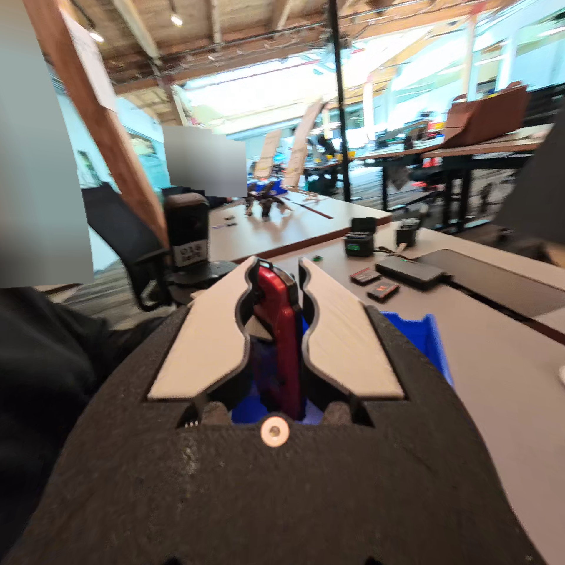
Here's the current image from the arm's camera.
What distance is the spot at (x=555, y=72) from the camera at? A rough figure will do.
=> 391 cm
Depth-wise, which is further back, the spot at (x=515, y=218) or the spot at (x=380, y=293)?
=> the spot at (x=380, y=293)
Estimate the camera's range to the spot at (x=319, y=113). A rough figure will do.
=> 115 cm
